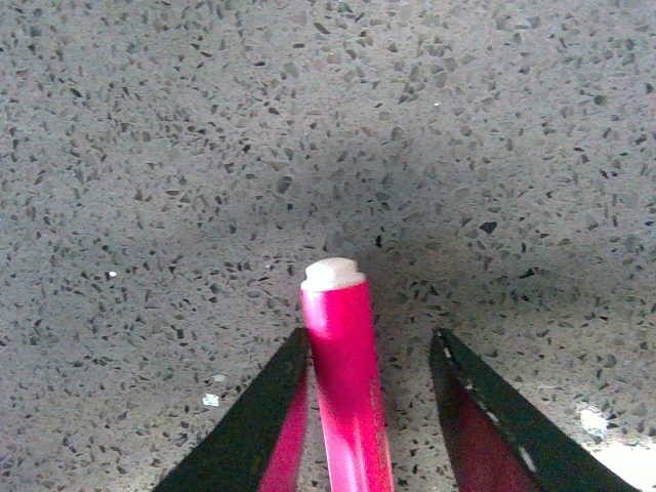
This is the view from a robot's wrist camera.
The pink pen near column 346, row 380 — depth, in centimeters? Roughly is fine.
About 9 cm.
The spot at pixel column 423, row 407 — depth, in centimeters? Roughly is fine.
About 11 cm.
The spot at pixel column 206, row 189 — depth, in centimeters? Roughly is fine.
About 11 cm.
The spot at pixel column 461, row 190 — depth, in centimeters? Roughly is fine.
About 10 cm.
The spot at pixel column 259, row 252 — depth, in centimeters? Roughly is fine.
About 11 cm.
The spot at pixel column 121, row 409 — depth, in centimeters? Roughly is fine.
About 12 cm.
